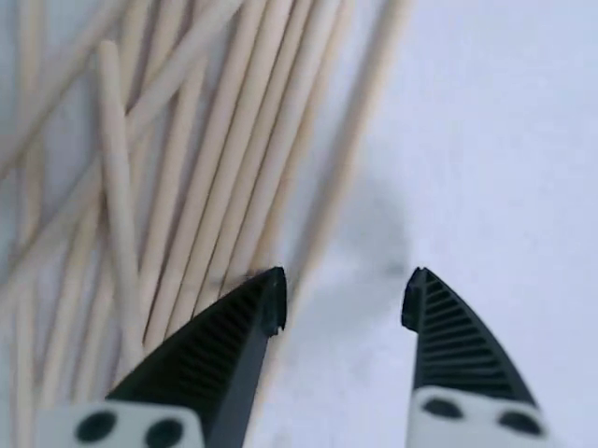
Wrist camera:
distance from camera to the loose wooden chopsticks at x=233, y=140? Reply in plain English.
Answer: Around 12.3 cm.
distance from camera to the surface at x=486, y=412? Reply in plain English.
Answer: Around 7.5 cm.
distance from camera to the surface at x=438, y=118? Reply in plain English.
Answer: Around 12.2 cm.
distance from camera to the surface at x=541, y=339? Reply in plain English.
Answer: Around 15.3 cm.
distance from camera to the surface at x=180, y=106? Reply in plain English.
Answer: Around 12.0 cm.
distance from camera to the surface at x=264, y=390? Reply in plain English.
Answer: Around 16.0 cm.
